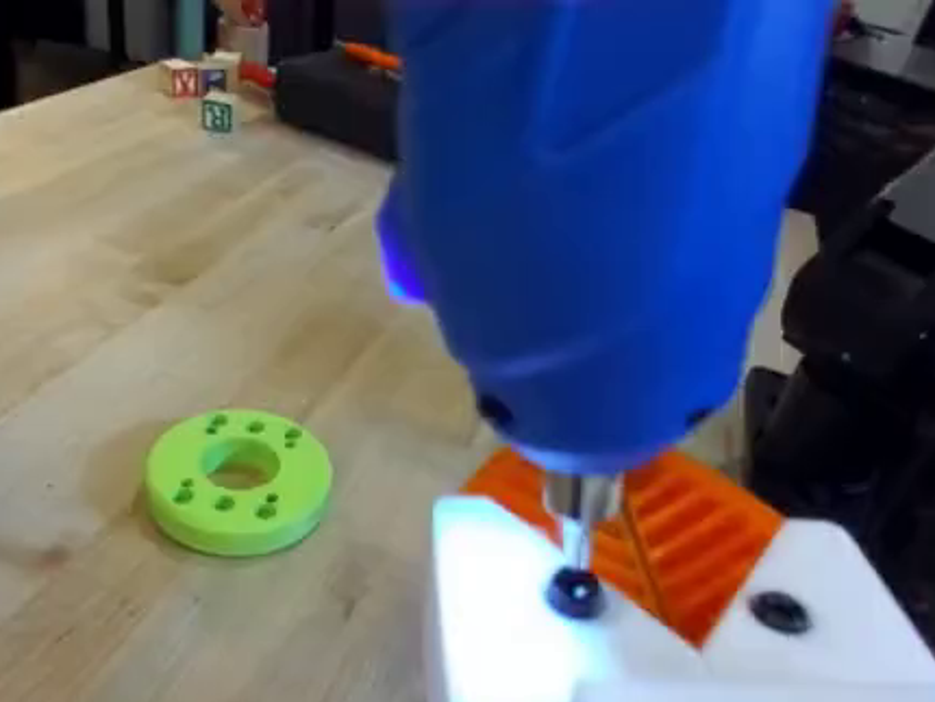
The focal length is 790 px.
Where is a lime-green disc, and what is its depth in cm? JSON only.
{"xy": [240, 470], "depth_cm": 40.5}
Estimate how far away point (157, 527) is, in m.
0.368
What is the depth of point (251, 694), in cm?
30.8
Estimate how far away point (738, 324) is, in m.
0.090
